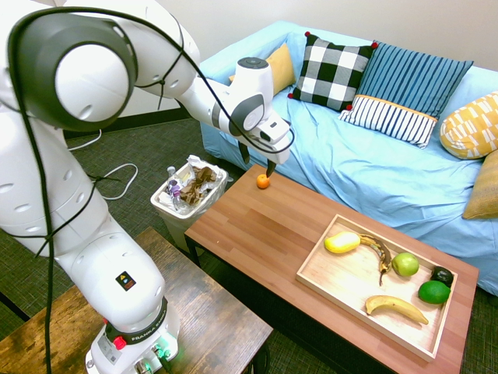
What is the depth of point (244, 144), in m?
0.925
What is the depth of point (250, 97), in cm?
67.7
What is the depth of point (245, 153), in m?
0.957
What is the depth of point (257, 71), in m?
0.675
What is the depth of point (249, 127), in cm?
69.3
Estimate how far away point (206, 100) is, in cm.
69.0
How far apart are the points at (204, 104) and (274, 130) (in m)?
0.187
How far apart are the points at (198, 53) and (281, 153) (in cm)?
39.7
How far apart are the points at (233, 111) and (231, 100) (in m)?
0.024
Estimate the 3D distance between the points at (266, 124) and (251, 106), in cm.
11.8
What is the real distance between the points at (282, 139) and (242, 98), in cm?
17.7
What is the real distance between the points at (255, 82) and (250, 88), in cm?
1.9
